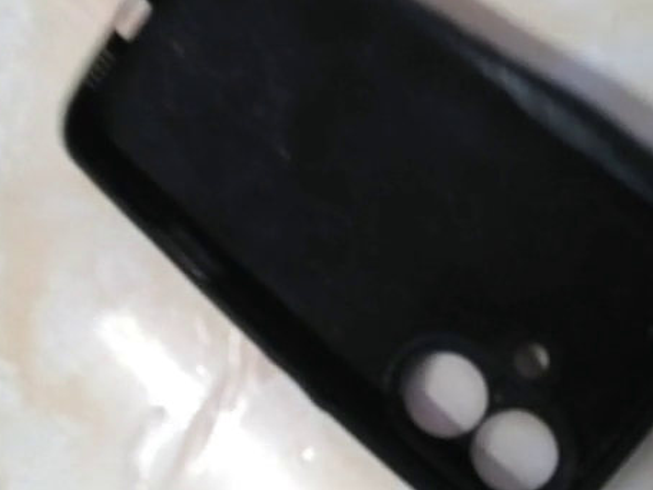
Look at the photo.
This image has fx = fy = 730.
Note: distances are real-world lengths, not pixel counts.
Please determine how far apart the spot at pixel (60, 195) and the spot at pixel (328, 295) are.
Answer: Around 8.8cm, point to point.
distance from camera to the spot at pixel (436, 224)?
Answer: Somewhere near 14.5cm.
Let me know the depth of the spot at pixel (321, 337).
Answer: I'd say 15.3cm.
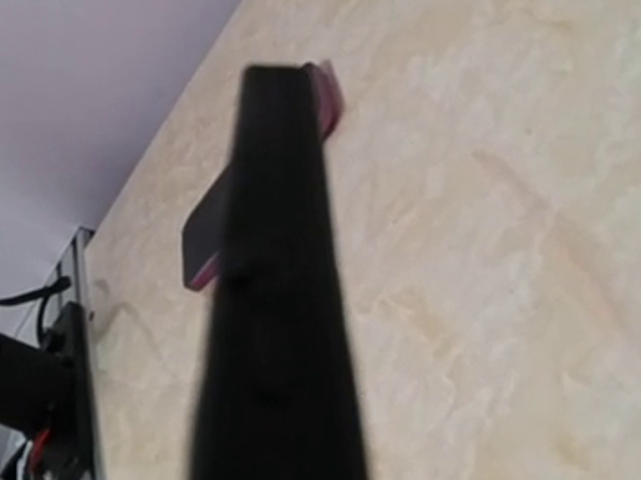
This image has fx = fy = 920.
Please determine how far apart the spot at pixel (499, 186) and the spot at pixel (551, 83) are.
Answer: Around 4.6cm, point to point.
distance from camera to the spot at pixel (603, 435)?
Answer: Somewhere near 26.5cm.
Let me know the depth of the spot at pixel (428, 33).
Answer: I'd say 45.9cm.
